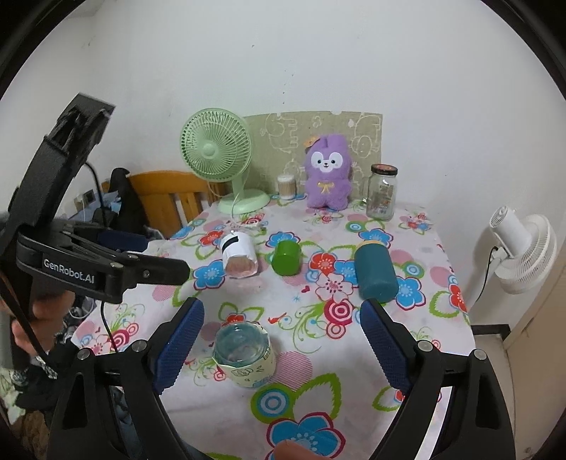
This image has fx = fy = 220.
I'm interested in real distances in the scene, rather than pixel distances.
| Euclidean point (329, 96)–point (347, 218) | 363 millimeters |
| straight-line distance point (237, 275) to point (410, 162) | 577 millimeters |
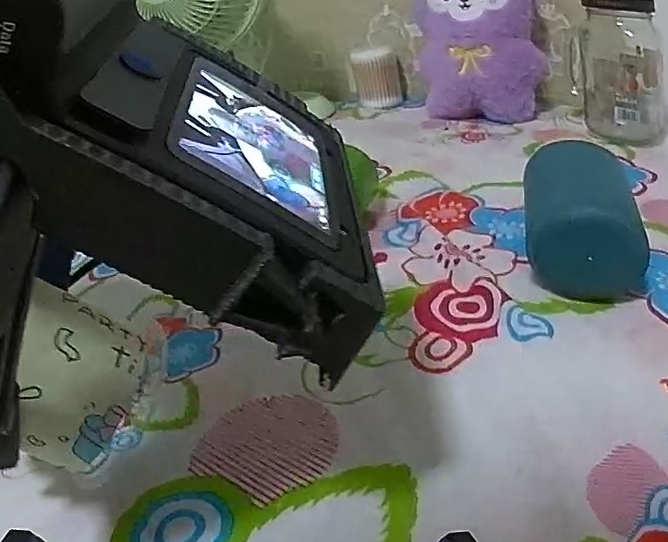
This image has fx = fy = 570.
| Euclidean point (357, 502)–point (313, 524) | 17 millimeters |
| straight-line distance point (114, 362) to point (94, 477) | 63 millimeters |
